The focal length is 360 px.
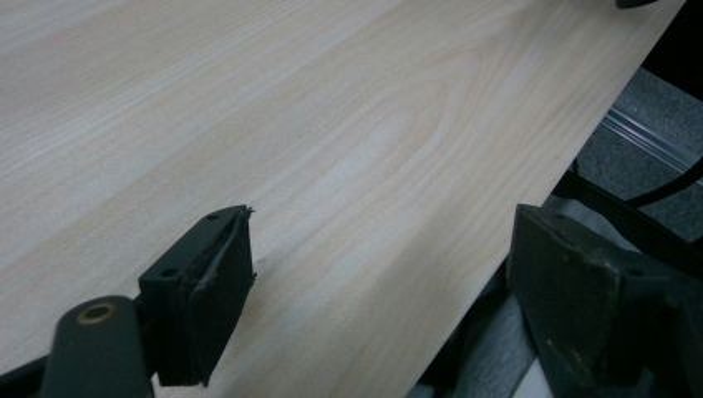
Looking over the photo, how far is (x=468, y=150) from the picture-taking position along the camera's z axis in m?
0.147

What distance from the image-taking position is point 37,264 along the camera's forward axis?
10.6cm

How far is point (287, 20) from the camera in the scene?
16.8 centimetres

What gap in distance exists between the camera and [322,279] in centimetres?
11.5

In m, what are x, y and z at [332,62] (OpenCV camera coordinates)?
(-0.009, -0.061, 0.159)

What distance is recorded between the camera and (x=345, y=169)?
5.30 inches

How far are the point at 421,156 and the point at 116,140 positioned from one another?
0.113 meters

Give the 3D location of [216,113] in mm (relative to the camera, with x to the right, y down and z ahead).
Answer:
(-52, -33, 139)

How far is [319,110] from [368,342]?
8.9 cm

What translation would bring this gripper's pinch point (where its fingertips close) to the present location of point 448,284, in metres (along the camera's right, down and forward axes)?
(0.023, 0.021, 0.007)

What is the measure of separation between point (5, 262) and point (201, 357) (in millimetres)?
84

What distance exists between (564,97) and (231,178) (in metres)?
0.154

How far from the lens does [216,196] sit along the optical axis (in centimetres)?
12.3

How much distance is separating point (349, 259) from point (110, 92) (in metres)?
0.111

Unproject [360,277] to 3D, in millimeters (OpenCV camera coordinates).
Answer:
(3, 25, 117)

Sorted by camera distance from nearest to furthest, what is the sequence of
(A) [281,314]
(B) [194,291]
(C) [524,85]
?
1. (B) [194,291]
2. (A) [281,314]
3. (C) [524,85]

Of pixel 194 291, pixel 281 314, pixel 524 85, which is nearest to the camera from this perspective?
pixel 194 291

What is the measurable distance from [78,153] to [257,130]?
0.201ft

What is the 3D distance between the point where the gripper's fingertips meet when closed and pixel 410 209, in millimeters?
21

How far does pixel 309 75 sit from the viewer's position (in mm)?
154

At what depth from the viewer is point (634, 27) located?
0.664 ft

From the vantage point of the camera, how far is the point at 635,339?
6.1cm

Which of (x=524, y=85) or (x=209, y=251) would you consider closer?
(x=209, y=251)

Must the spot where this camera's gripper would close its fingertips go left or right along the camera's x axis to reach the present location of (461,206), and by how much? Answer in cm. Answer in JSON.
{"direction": "right", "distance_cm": 3.1}

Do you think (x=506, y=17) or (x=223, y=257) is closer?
(x=223, y=257)

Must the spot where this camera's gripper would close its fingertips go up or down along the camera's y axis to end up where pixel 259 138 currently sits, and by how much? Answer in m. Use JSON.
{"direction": "up", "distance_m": 0.030}

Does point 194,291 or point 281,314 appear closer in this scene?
point 194,291
